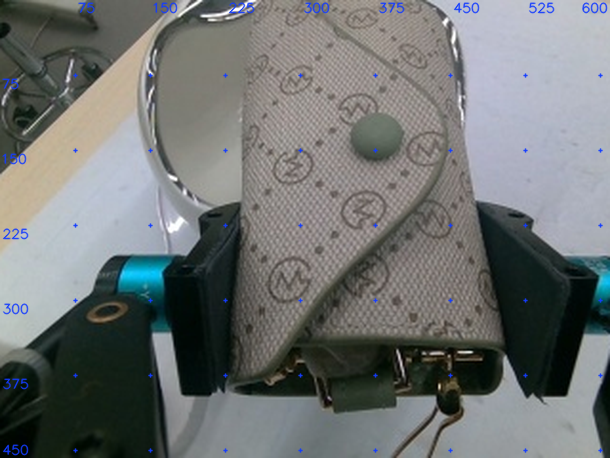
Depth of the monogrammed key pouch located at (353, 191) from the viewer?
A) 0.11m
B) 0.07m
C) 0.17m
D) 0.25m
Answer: B
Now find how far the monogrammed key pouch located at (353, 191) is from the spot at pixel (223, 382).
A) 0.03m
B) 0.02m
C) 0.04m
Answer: C
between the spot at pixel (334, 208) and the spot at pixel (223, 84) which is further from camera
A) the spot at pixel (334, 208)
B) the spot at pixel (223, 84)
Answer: B
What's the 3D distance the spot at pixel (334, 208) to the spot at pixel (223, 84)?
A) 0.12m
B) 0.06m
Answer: A
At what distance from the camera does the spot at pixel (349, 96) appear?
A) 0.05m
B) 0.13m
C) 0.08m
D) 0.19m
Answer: C
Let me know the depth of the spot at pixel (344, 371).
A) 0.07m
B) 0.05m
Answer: A
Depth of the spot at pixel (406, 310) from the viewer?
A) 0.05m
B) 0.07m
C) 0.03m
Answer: B
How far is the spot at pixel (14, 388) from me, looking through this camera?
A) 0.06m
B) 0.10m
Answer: A
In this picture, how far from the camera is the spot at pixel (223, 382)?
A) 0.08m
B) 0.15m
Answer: A
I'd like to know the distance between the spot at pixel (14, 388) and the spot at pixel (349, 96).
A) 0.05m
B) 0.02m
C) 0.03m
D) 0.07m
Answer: D
